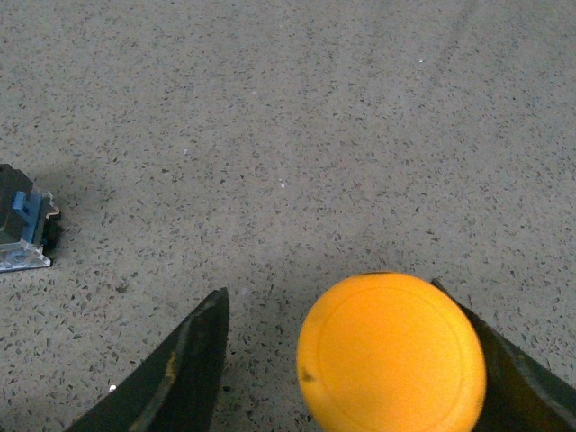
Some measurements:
> Looking at this photo, what's the depth of point [153, 341]? Round it. Don't use digits.
Fourteen centimetres.
> What's the camera depth reading for point [364, 124]? Round it. Don't use digits.
Twenty-two centimetres.
> distance from point [328, 381] to point [62, 219]? Round it. Don't use digits.
Fifteen centimetres.
> Depth reading at point [233, 45]? Round it. Don't use digits.
Twenty-six centimetres.
> For my depth test, please say which of point [62, 219] and point [517, 19] is the farther object.
Point [517, 19].
> Point [391, 355] is how far from the camera? Round it. Don't use digits.
Seven centimetres.
> Distance of point [328, 381] from camera < 10 centimetres? (Y/N)
Y.
